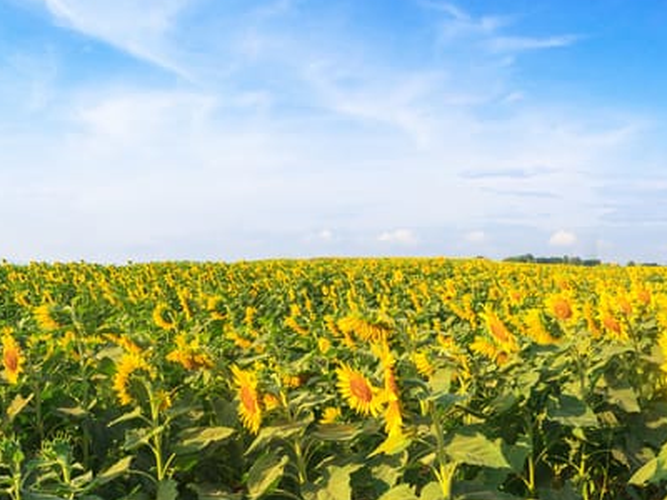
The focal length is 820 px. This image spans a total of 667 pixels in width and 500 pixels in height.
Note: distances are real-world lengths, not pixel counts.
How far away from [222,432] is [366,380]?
1.69 ft

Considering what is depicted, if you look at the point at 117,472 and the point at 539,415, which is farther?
the point at 539,415

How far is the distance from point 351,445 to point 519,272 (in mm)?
19191

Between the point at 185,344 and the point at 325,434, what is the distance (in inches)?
40.6

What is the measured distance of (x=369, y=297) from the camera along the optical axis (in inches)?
450

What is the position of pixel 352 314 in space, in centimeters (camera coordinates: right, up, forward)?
(9, -30, 376)

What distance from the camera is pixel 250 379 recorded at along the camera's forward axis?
117 inches

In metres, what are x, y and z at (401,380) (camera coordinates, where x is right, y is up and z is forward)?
(0.23, -0.45, 2.78)

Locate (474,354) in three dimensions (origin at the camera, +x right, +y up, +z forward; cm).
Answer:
(69, -51, 398)

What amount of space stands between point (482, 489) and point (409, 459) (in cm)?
29

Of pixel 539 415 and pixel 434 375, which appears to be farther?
pixel 539 415

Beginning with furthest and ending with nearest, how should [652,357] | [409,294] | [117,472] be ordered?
1. [409,294]
2. [652,357]
3. [117,472]

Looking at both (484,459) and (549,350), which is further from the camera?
(549,350)

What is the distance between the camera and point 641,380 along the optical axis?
3.83m

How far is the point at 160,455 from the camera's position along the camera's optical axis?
2.88 metres

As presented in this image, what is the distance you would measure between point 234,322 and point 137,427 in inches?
116

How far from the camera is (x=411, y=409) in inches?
118

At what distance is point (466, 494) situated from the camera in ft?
8.90

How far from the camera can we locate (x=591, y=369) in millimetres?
3541

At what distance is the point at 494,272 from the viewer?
21541 millimetres

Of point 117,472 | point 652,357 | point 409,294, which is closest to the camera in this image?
point 117,472

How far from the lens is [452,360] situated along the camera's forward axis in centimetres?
319

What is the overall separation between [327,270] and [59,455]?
1892cm
